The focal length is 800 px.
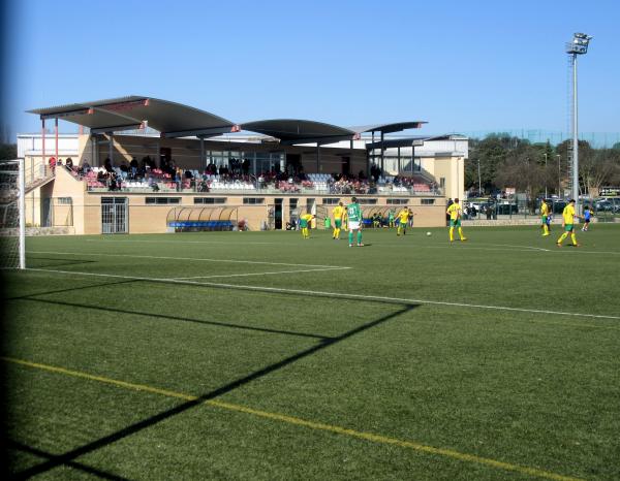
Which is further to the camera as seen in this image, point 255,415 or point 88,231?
point 88,231

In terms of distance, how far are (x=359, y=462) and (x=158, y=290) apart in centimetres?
1018

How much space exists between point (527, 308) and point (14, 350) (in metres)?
7.57

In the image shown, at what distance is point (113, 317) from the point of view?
11172 millimetres

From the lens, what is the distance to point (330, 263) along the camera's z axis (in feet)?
72.0

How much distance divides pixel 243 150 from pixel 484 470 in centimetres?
6655

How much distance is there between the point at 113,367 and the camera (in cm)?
775

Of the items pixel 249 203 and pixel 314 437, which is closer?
pixel 314 437

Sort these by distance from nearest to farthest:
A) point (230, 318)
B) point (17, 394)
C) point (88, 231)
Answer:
point (17, 394) → point (230, 318) → point (88, 231)

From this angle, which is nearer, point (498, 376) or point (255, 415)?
point (255, 415)

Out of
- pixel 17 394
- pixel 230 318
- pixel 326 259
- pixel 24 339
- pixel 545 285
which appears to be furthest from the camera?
pixel 326 259

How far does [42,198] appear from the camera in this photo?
56.6m

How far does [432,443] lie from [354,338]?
13.8 ft

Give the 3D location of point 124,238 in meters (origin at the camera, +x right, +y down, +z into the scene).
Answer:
(-10.13, -0.08, 43.47)

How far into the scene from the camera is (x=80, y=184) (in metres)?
53.6

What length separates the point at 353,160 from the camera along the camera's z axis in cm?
7788

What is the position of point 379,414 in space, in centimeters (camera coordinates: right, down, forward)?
(53, 133, 609)

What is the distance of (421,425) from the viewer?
19.0 feet

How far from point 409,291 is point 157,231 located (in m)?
44.5

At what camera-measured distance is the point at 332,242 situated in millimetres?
37156

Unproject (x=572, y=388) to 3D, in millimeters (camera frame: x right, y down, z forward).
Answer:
(2292, 1293, 6941)

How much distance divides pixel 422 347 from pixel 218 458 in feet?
14.2

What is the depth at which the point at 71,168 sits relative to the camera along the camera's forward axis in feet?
180
